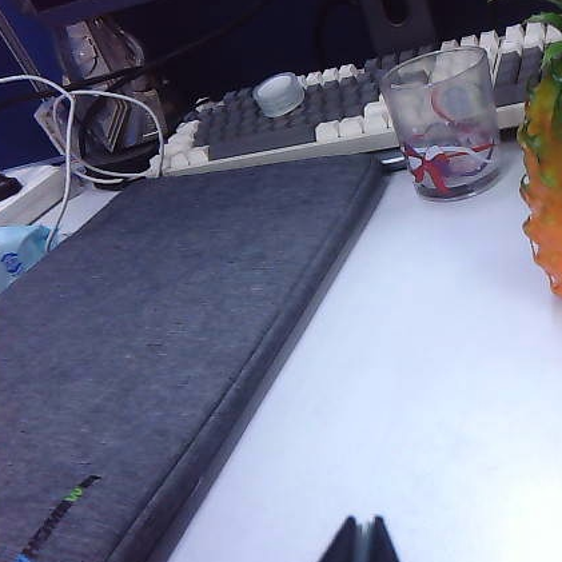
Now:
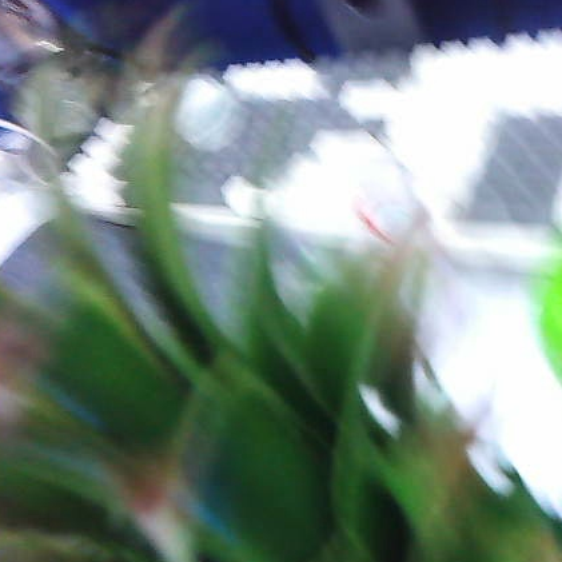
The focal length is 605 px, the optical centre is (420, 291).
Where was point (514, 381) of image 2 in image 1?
hidden
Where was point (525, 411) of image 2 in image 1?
out of view
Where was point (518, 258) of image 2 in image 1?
hidden
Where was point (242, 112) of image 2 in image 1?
[303, 93]
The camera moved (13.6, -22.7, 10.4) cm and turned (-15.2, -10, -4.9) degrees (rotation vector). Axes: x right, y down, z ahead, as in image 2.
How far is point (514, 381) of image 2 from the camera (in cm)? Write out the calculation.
In image 1: hidden, so can't triangulate
Depth ≈ 28.5 cm
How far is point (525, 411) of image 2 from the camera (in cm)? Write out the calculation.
In image 1: out of view, so can't triangulate
Depth ≈ 27.3 cm
